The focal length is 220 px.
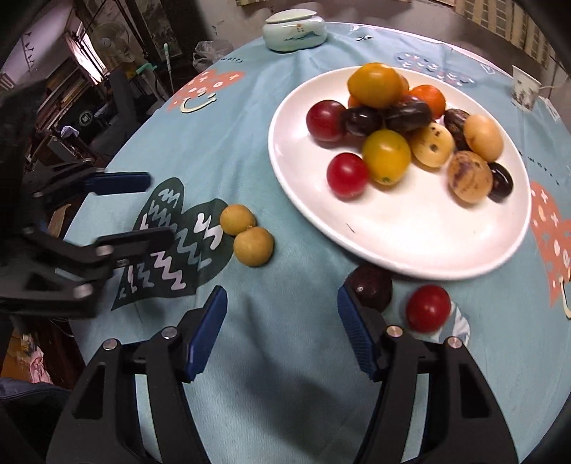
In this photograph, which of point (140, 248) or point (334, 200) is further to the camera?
point (334, 200)

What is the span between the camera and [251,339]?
0.444 feet

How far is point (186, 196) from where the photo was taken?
0.201 metres

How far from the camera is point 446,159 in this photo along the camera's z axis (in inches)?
5.19

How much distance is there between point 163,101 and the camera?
169.0 cm

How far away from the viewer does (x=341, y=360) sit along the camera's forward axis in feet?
0.387

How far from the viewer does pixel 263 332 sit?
13.6 cm

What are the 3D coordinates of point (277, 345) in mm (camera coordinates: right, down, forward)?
(-3, 73, 130)

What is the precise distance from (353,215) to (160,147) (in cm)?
27.2

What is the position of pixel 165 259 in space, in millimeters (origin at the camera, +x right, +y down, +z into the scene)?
(-107, 24, 178)

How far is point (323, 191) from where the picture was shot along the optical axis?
165mm

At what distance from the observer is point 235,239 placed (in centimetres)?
15.4

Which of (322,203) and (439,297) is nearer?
(439,297)

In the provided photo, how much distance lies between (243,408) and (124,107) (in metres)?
2.180

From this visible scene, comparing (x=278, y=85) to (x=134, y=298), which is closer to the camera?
(x=134, y=298)

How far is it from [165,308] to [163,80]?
181.7cm

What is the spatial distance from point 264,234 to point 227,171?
0.290ft

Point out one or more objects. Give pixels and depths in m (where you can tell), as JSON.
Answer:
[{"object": "pale green lidded jar", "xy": [294, 30]}, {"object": "dark plum", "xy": [371, 285], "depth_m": 0.117}, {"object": "white plate", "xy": [410, 228], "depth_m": 0.139}, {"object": "white cup", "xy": [525, 87]}, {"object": "red tomato", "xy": [428, 308], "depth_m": 0.099}]
